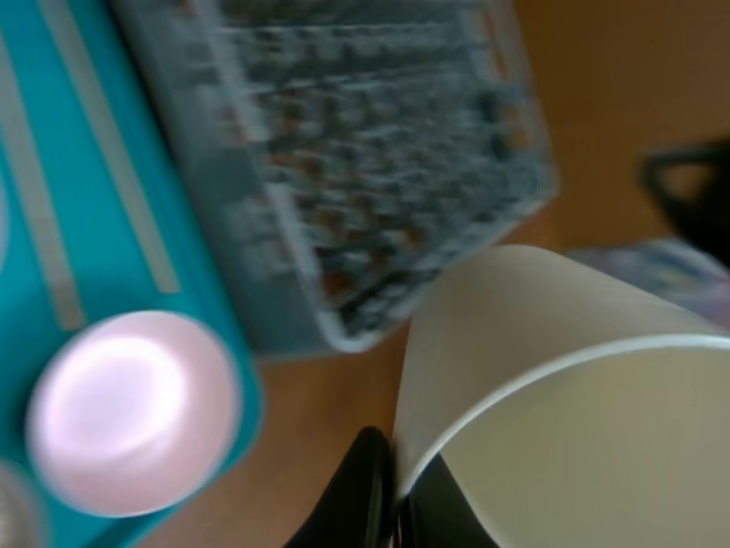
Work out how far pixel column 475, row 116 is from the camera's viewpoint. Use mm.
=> ~679mm
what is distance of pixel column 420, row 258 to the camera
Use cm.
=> ~55.7cm
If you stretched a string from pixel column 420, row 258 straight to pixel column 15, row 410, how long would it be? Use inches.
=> ~15.1in
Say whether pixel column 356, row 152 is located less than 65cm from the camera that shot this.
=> yes
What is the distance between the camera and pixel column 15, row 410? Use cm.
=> ~29.6cm
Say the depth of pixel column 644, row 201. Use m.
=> ~0.812m
